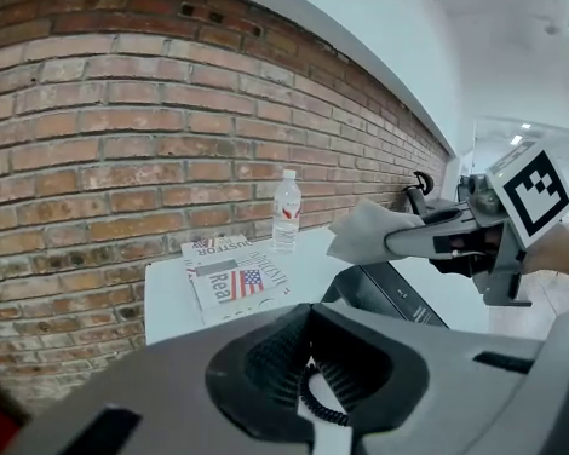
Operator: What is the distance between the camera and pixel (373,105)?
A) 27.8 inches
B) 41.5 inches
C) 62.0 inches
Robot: A
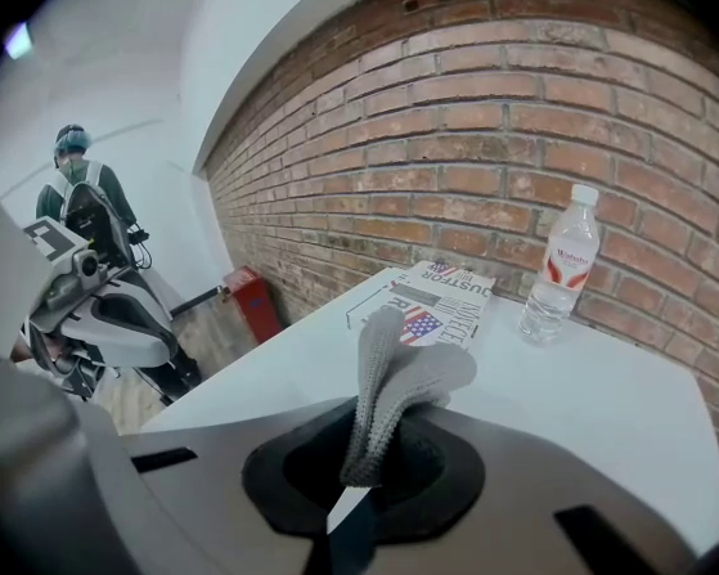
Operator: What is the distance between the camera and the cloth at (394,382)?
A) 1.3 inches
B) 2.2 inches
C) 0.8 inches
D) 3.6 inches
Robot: D
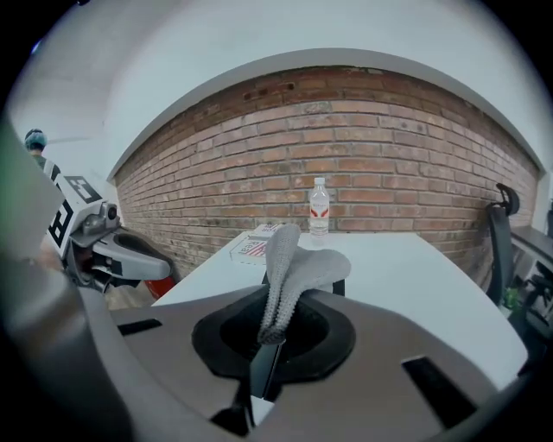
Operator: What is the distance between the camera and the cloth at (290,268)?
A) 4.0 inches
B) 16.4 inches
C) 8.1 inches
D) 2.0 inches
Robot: A
